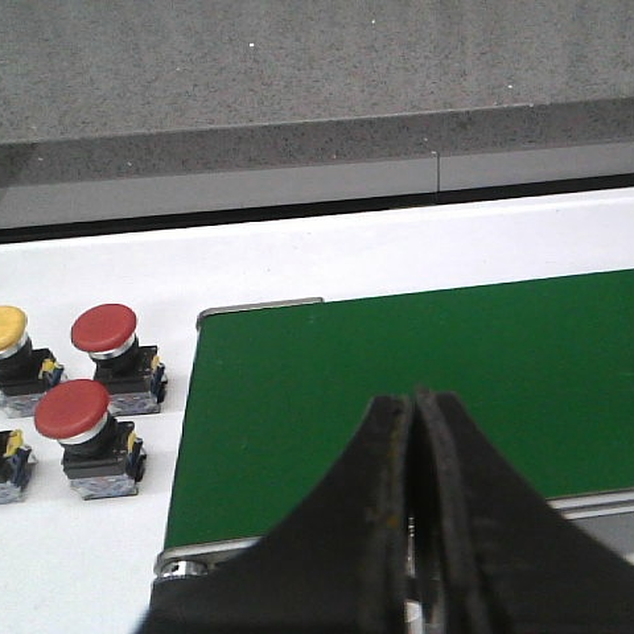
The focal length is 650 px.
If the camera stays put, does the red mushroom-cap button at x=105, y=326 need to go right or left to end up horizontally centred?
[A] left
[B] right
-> [B] right
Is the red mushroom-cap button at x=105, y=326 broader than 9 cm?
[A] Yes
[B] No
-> [B] No
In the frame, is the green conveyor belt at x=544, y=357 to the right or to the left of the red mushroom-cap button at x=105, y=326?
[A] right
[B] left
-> [A] right
